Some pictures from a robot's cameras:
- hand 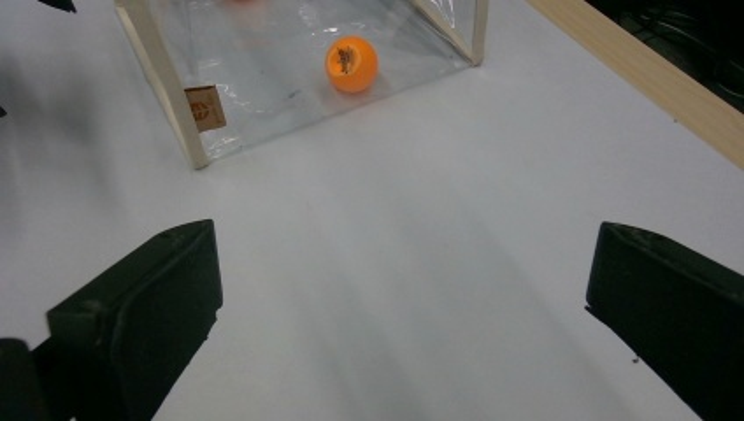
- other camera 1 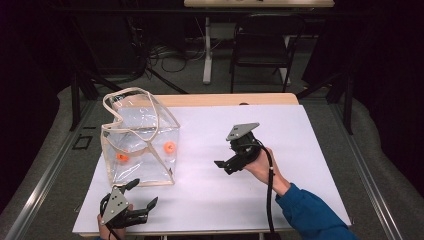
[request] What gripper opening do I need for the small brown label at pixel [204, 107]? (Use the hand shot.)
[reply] Probably around 16 millimetres.
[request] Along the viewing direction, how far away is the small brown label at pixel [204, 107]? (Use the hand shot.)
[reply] Approximately 227 millimetres.
